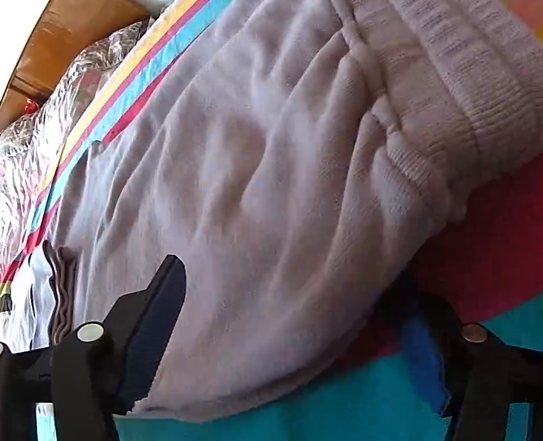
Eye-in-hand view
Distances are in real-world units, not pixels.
Between the spot at (204, 352) and the spot at (20, 205), what's the distance? Reply in plain English. Answer: Just about 194.7 cm.
Between the pants at (267, 149) and the ribbed waistband at (464, 43), what's the distance? Reply in plain English. Answer: Just about 8.5 cm.
Between the spot at (122, 55) and the spot at (1, 271), what's the distance? Reply in plain English. Answer: Just about 123.7 cm.
Between the spot at (265, 39) and the spot at (160, 19), what's the distance? Reply in plain English. Answer: Just about 39.9 cm.
how far away is the spot at (1, 271) from the camera in this shot
Reply in plain English. Answer: It's about 145.4 cm away.
